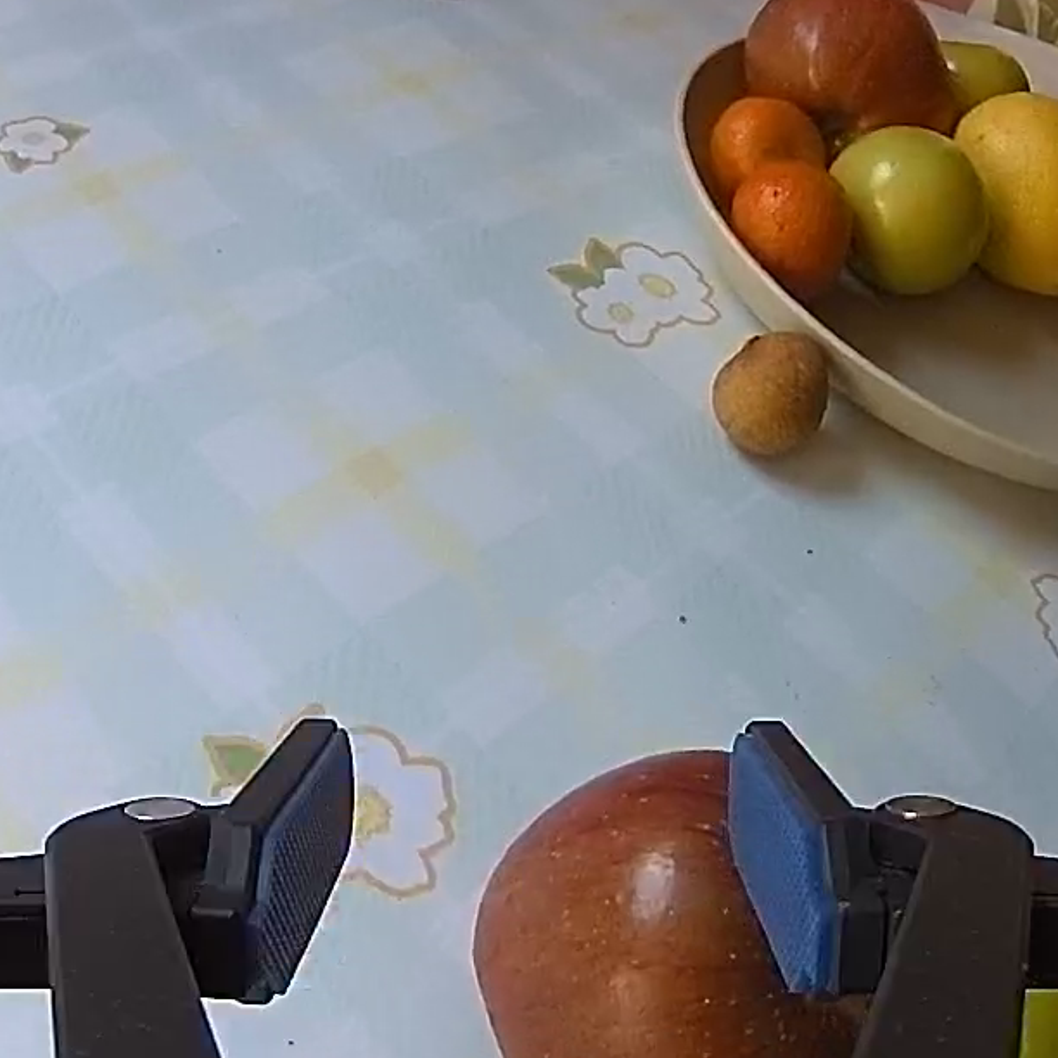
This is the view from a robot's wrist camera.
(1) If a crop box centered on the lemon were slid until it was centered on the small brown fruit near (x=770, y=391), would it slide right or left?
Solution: left
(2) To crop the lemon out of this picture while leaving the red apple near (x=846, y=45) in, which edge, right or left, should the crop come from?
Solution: right
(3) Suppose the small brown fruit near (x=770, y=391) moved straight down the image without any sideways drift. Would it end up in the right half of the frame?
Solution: yes
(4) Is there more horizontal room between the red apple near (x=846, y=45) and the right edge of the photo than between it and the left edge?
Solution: no
